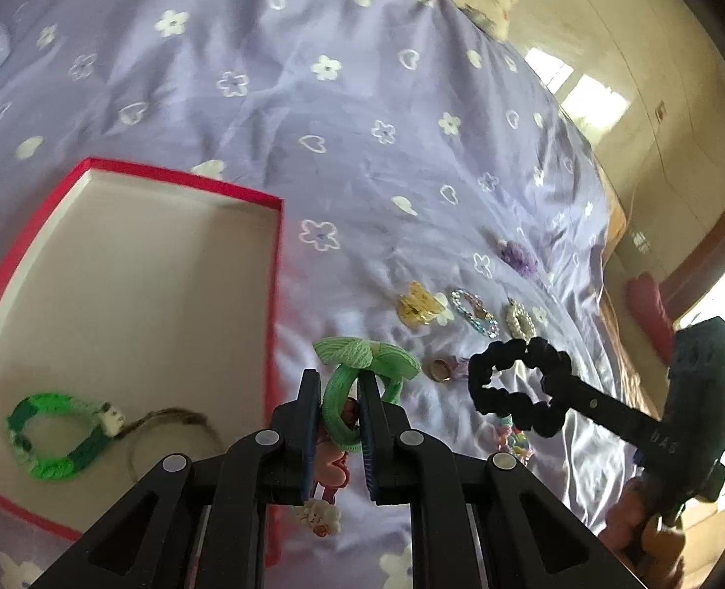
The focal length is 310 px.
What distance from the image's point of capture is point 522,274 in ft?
1.558

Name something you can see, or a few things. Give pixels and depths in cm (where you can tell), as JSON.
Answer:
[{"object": "lilac duvet", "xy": [352, 139], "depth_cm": 40.8}, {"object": "pale floor", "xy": [648, 101]}, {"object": "light green bow hair tie", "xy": [346, 353]}, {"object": "green-and-white woven bracelet", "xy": [54, 437]}, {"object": "red box", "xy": [280, 255]}]

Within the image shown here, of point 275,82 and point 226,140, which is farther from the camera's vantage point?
point 275,82

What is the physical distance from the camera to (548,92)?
0.552m

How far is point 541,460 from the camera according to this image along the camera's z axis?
9.66 inches

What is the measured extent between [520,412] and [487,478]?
0.400ft

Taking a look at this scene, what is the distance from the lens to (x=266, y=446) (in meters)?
0.071

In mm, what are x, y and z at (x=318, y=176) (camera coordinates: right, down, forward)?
(-51, -140, 341)

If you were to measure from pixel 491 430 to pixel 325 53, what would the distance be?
20.25 inches

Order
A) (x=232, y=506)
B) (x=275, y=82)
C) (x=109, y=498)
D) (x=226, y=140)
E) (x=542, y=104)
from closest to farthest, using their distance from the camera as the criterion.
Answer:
1. (x=232, y=506)
2. (x=109, y=498)
3. (x=226, y=140)
4. (x=275, y=82)
5. (x=542, y=104)

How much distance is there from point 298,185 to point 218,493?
1.052 ft

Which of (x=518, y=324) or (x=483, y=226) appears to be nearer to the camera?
(x=518, y=324)

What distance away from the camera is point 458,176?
20.58 inches

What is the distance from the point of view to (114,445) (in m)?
0.112

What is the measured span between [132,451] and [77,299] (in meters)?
0.115

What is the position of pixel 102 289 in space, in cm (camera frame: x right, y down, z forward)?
(-18.4, -0.5, 15.9)

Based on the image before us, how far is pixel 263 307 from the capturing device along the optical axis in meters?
0.222

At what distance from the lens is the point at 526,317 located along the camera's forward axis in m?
0.395
